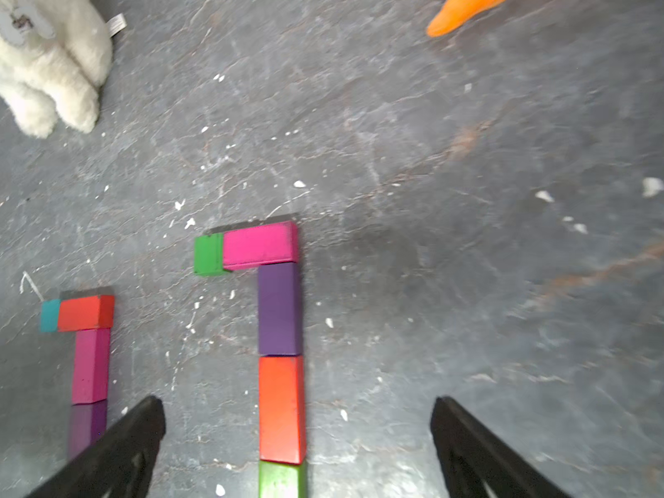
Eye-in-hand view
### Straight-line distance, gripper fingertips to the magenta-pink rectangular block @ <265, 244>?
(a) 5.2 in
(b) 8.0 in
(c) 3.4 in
a

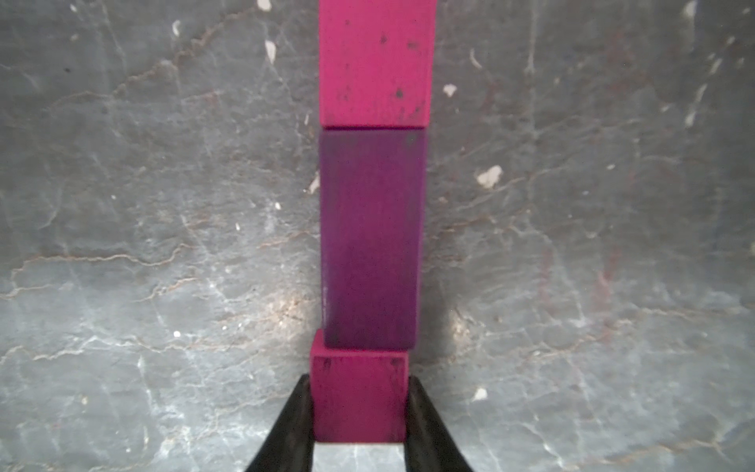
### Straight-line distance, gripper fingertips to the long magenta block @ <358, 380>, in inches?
0.7 in

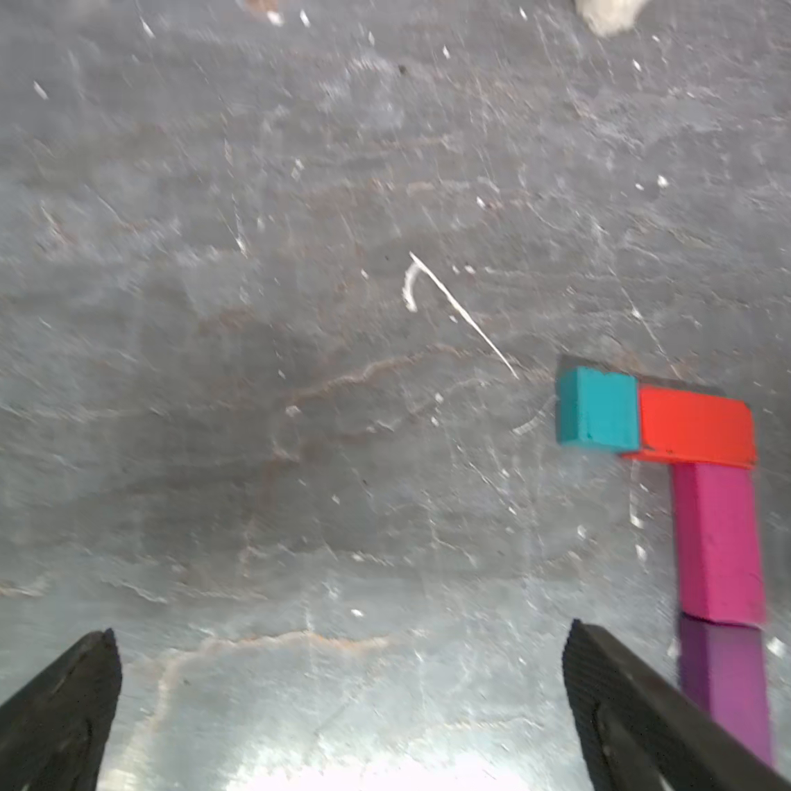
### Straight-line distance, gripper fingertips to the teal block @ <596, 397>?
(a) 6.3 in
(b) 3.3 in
a

